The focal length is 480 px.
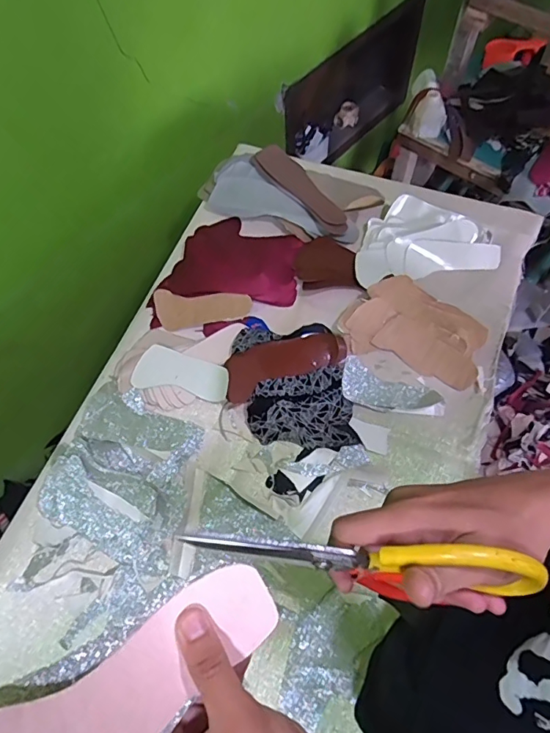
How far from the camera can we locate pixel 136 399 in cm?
76.7

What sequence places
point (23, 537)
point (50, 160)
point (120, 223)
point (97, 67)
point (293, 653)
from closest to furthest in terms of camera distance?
point (293, 653) → point (23, 537) → point (97, 67) → point (50, 160) → point (120, 223)

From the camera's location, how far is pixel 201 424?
75.5cm

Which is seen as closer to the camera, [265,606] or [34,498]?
[265,606]

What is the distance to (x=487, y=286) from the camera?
0.850 m

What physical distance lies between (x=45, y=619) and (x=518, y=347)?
5.032 ft

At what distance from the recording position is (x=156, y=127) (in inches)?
40.81

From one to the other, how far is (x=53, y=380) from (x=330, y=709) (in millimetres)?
1160

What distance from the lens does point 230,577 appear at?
26.8 cm

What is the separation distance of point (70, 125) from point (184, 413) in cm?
64.1

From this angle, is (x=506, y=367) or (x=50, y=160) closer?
(x=50, y=160)

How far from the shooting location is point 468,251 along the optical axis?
0.855m

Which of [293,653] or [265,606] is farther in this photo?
[293,653]

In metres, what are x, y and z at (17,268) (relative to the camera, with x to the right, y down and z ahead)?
(-0.593, -0.225, 1.103)

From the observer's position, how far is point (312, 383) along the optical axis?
75.2cm

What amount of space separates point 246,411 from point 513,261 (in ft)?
1.823

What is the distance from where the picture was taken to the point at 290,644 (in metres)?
0.619

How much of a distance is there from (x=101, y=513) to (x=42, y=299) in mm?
742

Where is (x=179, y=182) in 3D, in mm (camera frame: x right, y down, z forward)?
(-239, -461, 1200)

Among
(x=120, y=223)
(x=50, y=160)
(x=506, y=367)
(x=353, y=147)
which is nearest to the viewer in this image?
(x=50, y=160)

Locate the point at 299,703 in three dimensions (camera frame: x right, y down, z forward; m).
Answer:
(0.030, 0.409, 0.583)

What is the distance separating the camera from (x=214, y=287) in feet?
2.770

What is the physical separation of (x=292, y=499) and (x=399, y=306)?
1.163 ft
